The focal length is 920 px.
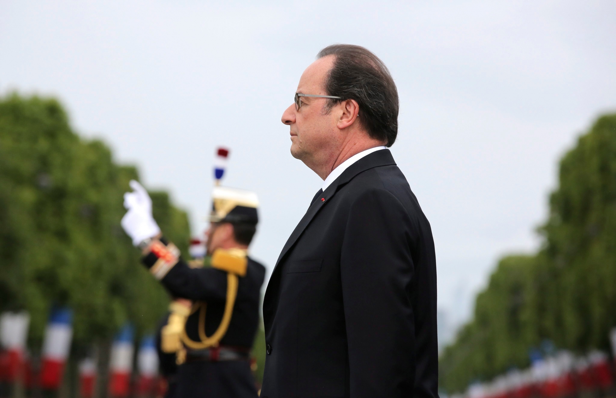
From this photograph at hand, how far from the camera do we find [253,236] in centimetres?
698

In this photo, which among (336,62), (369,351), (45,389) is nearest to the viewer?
(369,351)

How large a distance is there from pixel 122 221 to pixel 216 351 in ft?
3.79

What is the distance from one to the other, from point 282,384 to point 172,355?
14.4ft

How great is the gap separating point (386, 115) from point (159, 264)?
2769mm

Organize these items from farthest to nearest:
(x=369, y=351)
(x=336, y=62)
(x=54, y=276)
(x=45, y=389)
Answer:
(x=45, y=389)
(x=54, y=276)
(x=336, y=62)
(x=369, y=351)

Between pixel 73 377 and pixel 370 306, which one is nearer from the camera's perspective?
pixel 370 306

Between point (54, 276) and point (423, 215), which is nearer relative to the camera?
point (423, 215)

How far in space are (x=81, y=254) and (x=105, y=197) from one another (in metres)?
2.94

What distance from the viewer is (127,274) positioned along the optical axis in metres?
36.2

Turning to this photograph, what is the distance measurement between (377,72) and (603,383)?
169ft

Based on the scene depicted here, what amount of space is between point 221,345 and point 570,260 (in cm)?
3047

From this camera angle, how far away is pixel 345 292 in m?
3.14

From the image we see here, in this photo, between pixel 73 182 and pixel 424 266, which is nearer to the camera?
pixel 424 266

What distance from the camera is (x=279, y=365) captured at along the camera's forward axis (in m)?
3.31

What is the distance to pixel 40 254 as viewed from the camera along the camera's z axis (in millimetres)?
28859

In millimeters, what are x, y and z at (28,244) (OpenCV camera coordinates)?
(-7276, 1177, 24000)

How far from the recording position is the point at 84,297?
30.6 metres

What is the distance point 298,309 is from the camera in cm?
327

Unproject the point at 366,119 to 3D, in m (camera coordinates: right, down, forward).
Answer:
(0.22, -0.30, 3.55)

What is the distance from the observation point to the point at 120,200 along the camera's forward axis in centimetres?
3516

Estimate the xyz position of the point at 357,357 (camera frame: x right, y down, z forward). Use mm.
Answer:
(163, 522, 3047)

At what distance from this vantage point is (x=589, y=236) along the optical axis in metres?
33.7
